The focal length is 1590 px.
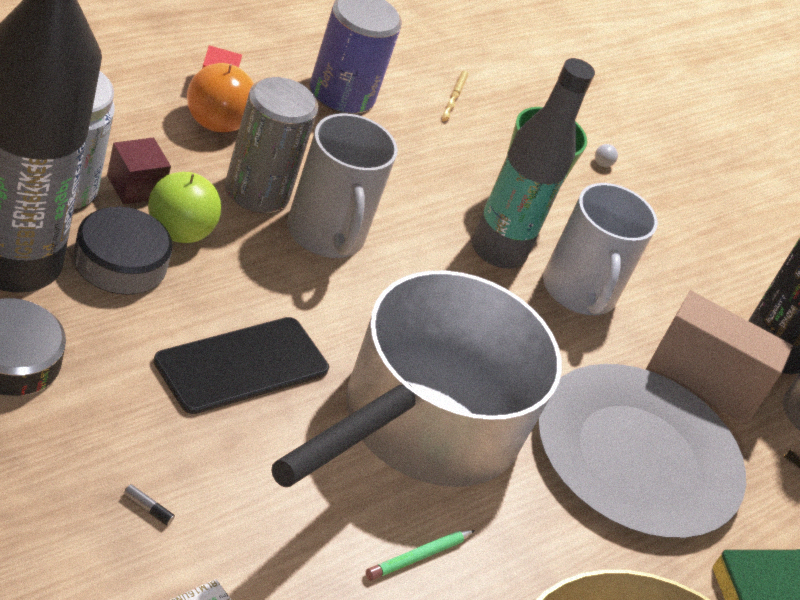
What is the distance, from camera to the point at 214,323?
4.671 ft

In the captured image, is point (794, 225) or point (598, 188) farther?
point (794, 225)

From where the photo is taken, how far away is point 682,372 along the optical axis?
1.524m

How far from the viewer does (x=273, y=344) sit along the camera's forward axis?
141.4 cm

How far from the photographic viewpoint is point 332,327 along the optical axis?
4.796 feet

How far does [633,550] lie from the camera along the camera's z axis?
137.4 centimetres

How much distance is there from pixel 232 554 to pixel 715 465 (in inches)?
18.61

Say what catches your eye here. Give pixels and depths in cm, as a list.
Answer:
- pot (451, 365): 146.5 cm
- battery (149, 504): 125.3 cm

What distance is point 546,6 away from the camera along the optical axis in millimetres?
1956

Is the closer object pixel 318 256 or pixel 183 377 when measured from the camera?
pixel 183 377

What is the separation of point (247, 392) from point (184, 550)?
173 mm

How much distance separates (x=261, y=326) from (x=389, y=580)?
275 mm

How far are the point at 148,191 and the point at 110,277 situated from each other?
0.444 feet

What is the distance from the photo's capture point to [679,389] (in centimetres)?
151.3

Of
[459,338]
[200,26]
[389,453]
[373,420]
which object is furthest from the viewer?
[200,26]

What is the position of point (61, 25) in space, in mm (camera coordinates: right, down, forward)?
(-259, -210, 1216)

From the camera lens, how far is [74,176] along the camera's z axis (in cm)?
132.3

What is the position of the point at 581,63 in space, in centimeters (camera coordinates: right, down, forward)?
(16.7, -21.7, 146.0)
